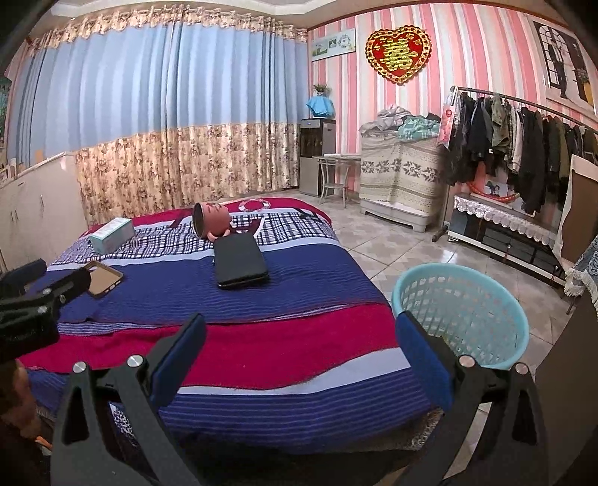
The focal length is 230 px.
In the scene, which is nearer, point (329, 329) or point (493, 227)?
point (329, 329)

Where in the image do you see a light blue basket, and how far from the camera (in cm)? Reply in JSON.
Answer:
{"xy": [461, 314], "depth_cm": 37.2}

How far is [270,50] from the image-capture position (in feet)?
7.185

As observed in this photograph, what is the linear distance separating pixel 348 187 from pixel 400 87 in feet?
4.620

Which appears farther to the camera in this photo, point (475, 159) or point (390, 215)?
point (390, 215)

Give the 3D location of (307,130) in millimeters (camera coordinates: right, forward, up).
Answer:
(90, 2744, 1496)

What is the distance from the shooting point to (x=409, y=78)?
176.1cm

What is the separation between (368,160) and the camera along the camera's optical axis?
203.6 centimetres

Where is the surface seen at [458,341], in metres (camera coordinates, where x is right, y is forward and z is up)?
(0.340, 0.376, -0.205)

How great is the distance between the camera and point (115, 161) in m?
1.658

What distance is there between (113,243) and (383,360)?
0.571 meters

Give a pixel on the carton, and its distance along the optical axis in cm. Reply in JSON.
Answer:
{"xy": [112, 233], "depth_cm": 40.0}

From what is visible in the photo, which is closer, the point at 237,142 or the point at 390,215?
the point at 390,215

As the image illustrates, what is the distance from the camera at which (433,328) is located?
0.417 metres

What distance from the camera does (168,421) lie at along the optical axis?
134mm

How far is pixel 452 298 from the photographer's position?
0.383 meters

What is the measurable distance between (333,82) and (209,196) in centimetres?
220.5

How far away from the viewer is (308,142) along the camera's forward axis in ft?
9.177

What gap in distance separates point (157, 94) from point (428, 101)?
9.184 ft
